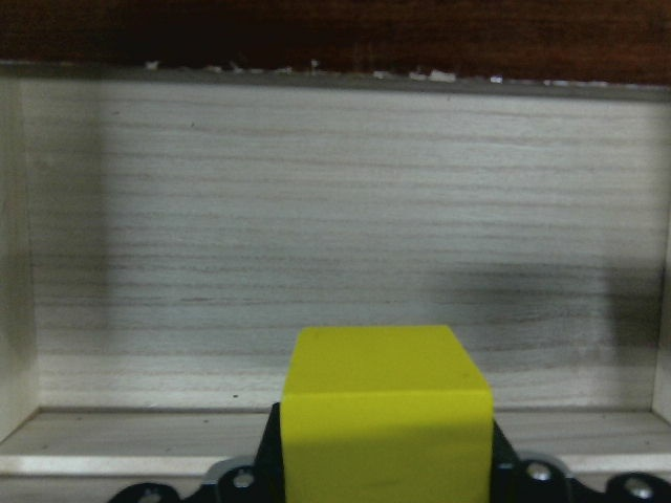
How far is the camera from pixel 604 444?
211mm

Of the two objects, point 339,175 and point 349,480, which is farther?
point 339,175

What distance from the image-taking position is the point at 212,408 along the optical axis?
0.237 metres

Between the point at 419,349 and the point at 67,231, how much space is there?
17.6cm

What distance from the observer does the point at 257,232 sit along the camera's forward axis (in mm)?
230

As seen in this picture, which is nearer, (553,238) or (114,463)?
(114,463)

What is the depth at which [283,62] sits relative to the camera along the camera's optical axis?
0.449 feet

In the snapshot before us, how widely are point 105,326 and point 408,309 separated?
0.146m

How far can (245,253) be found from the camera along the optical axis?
0.757 ft

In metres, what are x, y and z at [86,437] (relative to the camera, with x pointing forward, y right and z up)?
(0.217, -0.112, -0.082)

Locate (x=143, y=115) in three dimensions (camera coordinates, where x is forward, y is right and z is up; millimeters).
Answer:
(223, -90, 63)

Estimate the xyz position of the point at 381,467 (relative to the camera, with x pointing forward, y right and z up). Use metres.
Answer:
(0.127, 0.011, -0.056)

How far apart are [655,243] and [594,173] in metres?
0.046

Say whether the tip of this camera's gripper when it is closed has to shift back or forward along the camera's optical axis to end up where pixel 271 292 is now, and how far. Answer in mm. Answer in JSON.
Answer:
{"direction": "forward", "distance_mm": 72}

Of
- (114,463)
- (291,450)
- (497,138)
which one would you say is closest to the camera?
(291,450)

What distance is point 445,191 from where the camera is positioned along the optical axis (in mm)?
229

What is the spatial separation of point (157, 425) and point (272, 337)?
6.6cm

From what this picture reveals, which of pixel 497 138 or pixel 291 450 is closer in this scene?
pixel 291 450

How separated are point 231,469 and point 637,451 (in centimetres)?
18.1

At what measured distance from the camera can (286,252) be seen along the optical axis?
0.758ft

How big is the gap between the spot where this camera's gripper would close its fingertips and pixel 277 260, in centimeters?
9.8

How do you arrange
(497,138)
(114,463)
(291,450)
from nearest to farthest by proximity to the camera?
(291,450)
(114,463)
(497,138)

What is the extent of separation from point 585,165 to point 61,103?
0.245 metres

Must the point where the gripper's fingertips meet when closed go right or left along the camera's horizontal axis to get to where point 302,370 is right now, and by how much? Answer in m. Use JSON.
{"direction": "left", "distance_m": 0.023}

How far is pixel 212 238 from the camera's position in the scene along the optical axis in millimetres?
230

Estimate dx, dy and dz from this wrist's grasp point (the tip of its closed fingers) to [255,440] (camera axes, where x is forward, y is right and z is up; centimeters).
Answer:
(5.5, -4.9, -2.6)

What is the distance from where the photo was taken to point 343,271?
0.232 metres
